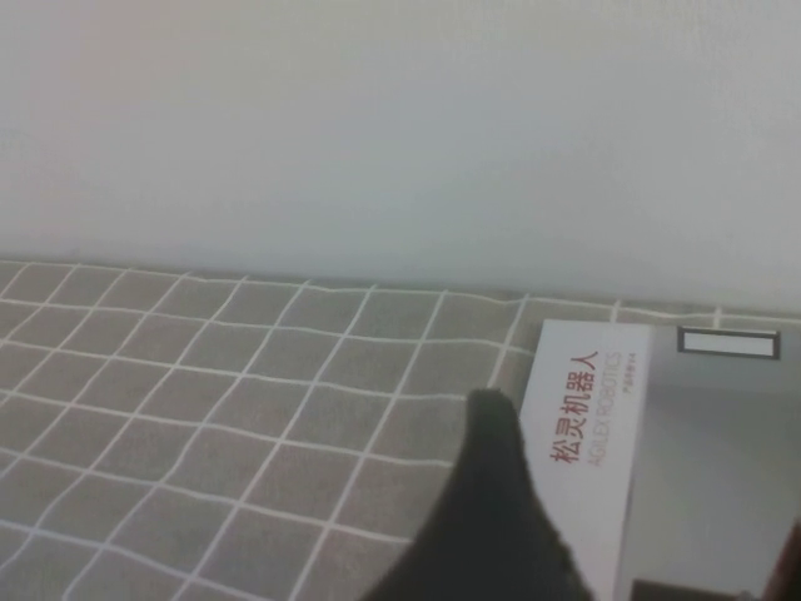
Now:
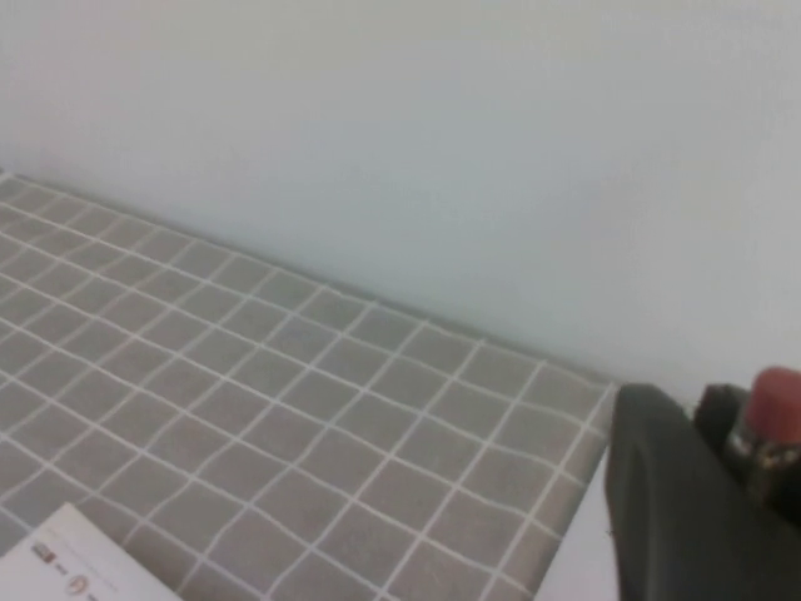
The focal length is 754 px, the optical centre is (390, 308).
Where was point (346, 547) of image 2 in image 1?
[236, 565]
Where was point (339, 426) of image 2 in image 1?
[215, 423]
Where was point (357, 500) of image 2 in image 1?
[244, 503]
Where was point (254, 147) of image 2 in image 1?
[53, 127]
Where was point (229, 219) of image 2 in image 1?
[59, 228]
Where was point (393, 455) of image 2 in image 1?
[284, 439]
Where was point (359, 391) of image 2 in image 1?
[237, 378]
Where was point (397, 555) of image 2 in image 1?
[301, 557]
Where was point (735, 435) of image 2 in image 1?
on the gripper
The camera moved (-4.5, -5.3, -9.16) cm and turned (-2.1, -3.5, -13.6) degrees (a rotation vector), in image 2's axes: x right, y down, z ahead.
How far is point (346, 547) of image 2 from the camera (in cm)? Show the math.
Same point in image 1: (236, 565)
Lens distortion: small
With the camera's turn undone = (236, 565) rotated by (2.1, 3.5, 13.6) degrees = (233, 495)
Parallax in x = 233 − 346 = -113 px
Pixels from centre = 233 − 390 = -157 px
Depth = (focal length × move right − pixels from centre × move ahead) / parallax = (754 × (-4.5) − (-157) × (-9.16)) / (-113) = (-3393 − 1438.12) / (-113) = -4831.12 / (-113) = 42.8 cm
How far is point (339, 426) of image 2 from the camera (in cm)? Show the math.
Same point in image 1: (215, 423)
Lens distortion: small
With the camera's turn undone = (215, 423) rotated by (2.1, 3.5, 13.6) degrees = (245, 356)
Parallax in x = 245 − 339 = -94 px
Pixels from centre = 245 − 390 = -145 px
Depth = (focal length × move right − pixels from centre × move ahead) / parallax = (754 × (-4.5) − (-145) × (-9.16)) / (-94) = (-3393 − 1328.2) / (-94) = -4721.2 / (-94) = 50.2 cm
